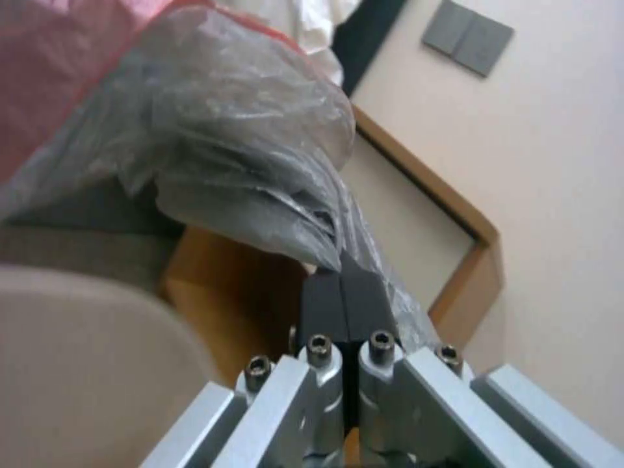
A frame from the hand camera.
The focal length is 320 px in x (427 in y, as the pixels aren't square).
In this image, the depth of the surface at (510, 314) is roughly 570 millimetres.
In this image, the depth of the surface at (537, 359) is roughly 538 millimetres.
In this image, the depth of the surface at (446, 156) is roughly 678 millimetres.
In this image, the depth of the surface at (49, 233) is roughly 549 millimetres.
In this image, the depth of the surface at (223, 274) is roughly 674 millimetres.
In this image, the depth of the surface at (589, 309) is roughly 513 millimetres.
